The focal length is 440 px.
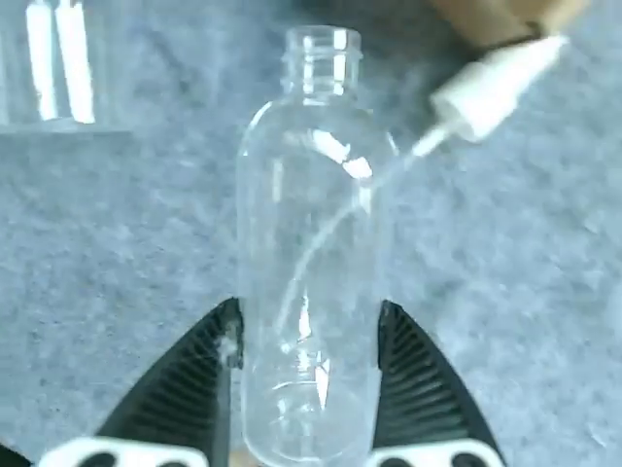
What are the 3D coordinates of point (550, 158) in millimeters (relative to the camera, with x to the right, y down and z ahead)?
(88, -29, 169)

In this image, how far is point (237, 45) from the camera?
0.503ft

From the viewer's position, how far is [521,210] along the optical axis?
174mm

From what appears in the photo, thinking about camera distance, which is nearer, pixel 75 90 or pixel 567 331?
pixel 75 90

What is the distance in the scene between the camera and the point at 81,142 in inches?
6.29

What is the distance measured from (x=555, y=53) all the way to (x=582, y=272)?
0.087 m

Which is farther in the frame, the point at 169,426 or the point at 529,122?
the point at 529,122

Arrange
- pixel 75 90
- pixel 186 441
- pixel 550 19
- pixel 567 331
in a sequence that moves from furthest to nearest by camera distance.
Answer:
pixel 567 331 > pixel 75 90 > pixel 550 19 > pixel 186 441

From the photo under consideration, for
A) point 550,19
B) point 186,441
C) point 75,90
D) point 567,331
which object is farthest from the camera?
point 567,331

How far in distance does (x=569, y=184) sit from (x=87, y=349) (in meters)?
0.204

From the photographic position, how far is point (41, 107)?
0.511 ft

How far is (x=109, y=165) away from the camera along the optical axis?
0.162m

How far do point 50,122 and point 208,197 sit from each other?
0.061 m

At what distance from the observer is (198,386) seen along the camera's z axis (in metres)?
0.093

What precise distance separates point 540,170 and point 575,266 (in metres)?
0.044

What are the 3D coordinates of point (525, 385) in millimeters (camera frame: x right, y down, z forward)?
(90, 67, 194)

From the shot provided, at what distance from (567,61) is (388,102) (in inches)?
2.62

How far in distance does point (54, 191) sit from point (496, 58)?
0.164m

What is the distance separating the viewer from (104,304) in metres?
0.176

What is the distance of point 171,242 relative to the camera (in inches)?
6.74

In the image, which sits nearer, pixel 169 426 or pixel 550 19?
pixel 169 426

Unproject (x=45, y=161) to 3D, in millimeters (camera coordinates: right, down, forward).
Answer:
(-101, -26, 161)

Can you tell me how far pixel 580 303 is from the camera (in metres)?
0.185
